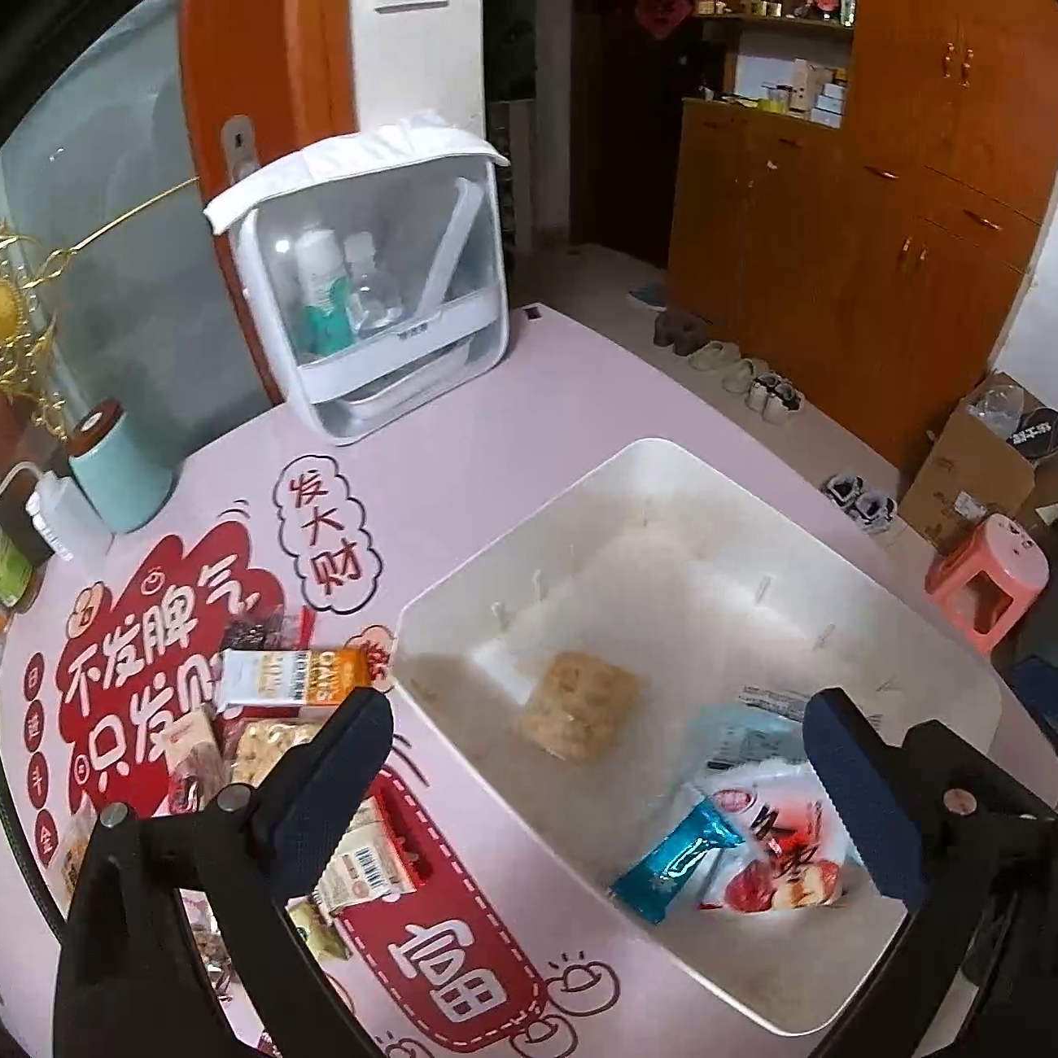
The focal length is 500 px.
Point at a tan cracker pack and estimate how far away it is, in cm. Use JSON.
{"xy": [576, 717], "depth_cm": 28.2}
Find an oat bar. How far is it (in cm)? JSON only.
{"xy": [299, 680], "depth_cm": 29.2}
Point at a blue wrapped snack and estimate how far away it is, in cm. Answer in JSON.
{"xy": [674, 855], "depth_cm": 23.4}
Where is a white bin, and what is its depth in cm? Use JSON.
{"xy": [705, 583], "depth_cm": 37.2}
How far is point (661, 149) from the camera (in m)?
1.952
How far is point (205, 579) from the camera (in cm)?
36.3
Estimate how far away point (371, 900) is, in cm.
21.8
